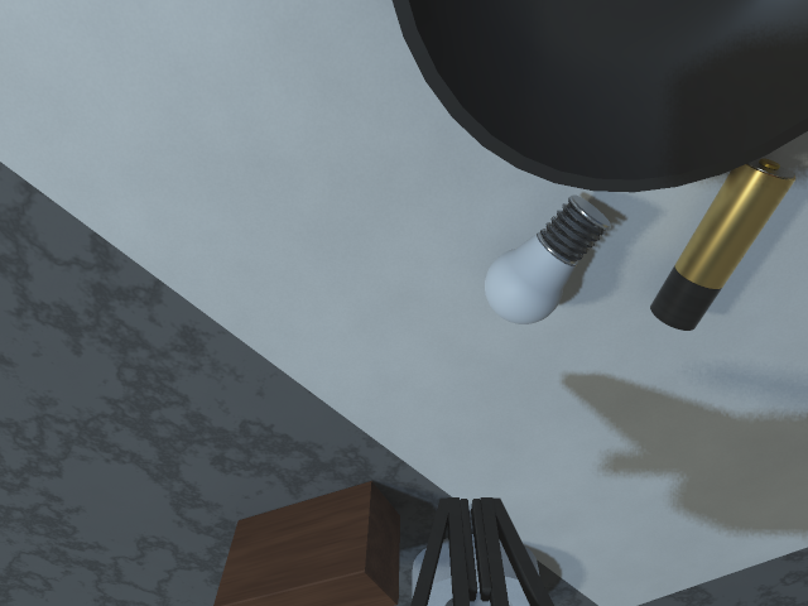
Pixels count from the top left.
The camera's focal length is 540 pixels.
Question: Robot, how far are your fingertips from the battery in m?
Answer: about 0.097 m

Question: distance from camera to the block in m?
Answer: about 0.216 m

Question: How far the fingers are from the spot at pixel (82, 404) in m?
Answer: about 0.162 m

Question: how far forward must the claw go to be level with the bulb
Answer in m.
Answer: about 0.051 m

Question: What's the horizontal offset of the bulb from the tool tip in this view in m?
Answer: right 0.023 m

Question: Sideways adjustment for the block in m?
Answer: left 0.049 m

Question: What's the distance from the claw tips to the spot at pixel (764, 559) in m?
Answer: about 0.224 m

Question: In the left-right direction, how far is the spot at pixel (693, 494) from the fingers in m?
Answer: right 0.109 m

